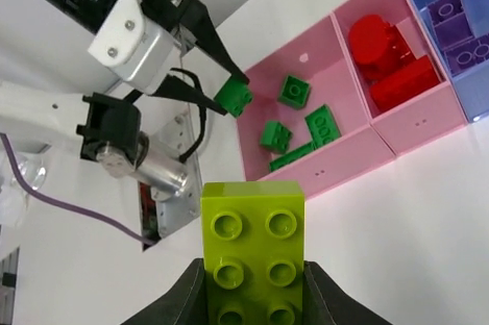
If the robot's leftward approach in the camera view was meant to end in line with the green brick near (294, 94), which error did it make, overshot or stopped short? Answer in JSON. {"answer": "overshot"}
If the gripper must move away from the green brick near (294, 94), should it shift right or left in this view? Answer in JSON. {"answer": "left"}
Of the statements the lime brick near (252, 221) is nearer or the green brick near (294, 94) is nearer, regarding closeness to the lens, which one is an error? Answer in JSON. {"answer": "the green brick is nearer"}
